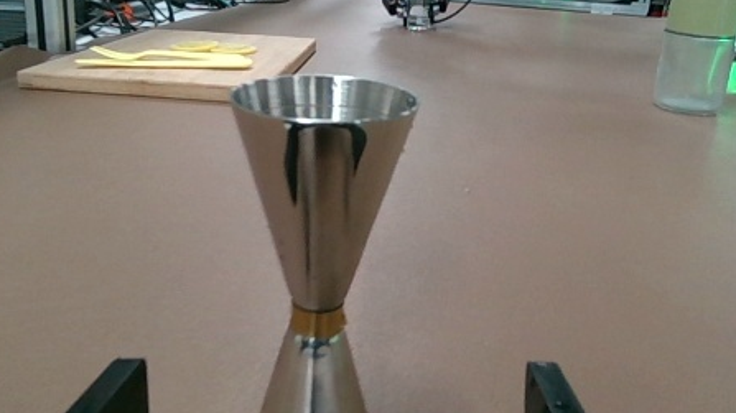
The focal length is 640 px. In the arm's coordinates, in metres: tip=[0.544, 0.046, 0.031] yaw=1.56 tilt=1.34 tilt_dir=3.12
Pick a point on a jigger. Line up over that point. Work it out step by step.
Jigger: pixel (318, 283)
Going straight down, the gripper lands at: (339, 372)
Offset right in the image ~ -0.006 m
Offset up in the image ~ 0.009 m
Image right, in the arm's axes = (cos(yaw), sin(yaw)) = (cos(1.56), sin(1.56)) = (0.011, 1.000)
Image up, in the arm's axes = (-sin(yaw), cos(yaw)) = (-1.000, 0.011)
Move = offset right * image right + offset up * image up = -0.006 * (0.011, 1.000) + 0.009 * (-1.000, 0.011) = (-0.009, -0.006) m
New position = tip + move = (0.544, 0.046) + (-0.009, -0.006) = (0.535, 0.040) m
Distance to move = sqrt((-0.009)**2 + (-0.006)**2) = 0.011 m
Already lined up (within 0.02 m)? 0.011 < 0.02, so yes
